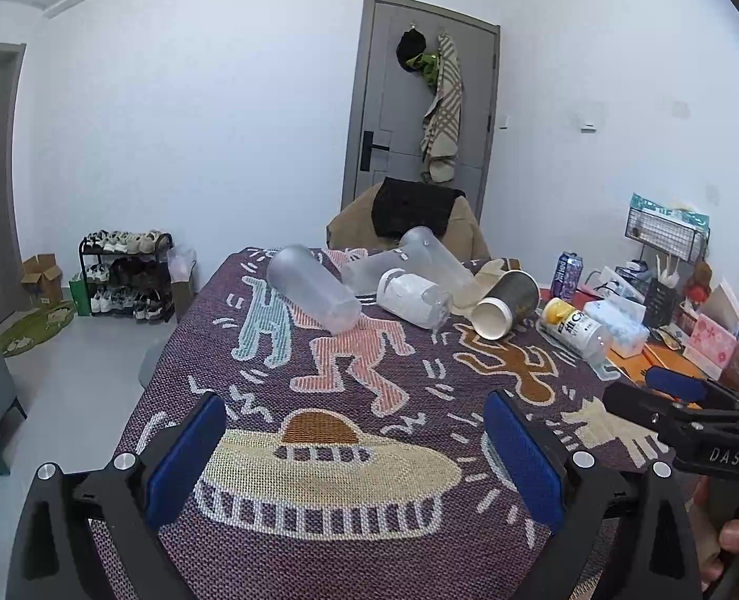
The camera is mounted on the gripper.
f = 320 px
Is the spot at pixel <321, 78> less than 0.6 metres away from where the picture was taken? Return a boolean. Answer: False
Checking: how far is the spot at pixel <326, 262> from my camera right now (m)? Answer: 0.634 metres
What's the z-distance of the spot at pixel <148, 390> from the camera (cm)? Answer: 25.0 centimetres
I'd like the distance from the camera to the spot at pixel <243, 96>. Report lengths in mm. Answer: 1436 millimetres
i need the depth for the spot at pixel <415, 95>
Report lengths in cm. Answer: 160.4 centimetres
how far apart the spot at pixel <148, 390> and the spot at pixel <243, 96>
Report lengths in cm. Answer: 177.3 centimetres
